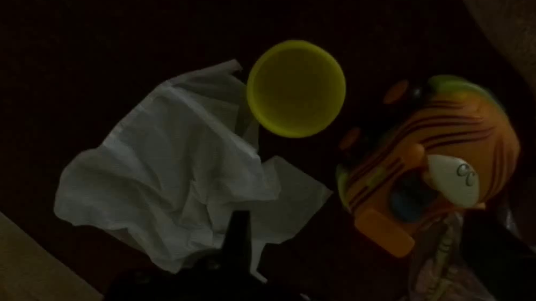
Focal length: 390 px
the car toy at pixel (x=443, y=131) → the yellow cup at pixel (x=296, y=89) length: 96 millimeters
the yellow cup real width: 59 millimeters
